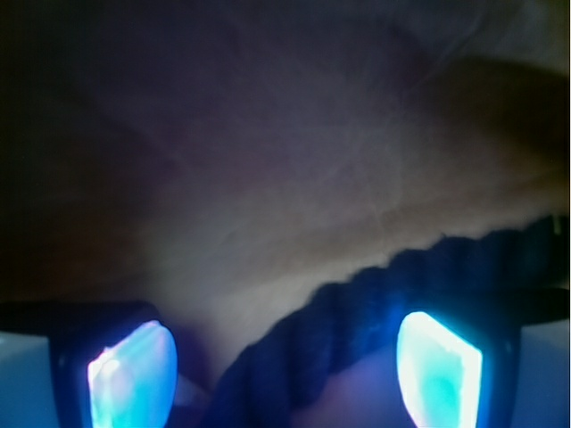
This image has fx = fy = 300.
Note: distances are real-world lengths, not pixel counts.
Q1. Quick check: how far is point (72, 146) from point (215, 46)?
A1. 2.0 inches

Q2. point (110, 258) further than 5 inches from cam
Yes or no?
A2. No

Q3. Could you tell me how far apart point (197, 168) and point (59, 129) really are?
A3. 1.7 inches

Q4. What is the distance between the camera and point (215, 46)?
A4. 3.1 inches

Q5. distance between point (392, 251) and point (110, 258)?
A5. 3.1 inches

